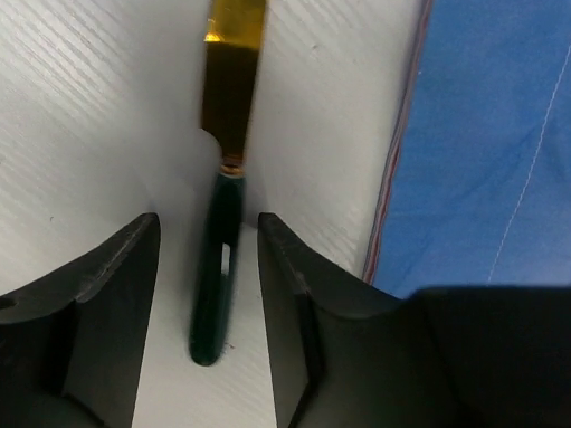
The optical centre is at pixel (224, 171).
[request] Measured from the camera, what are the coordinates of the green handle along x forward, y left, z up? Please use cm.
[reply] [15.0, 0.2, -2.9]
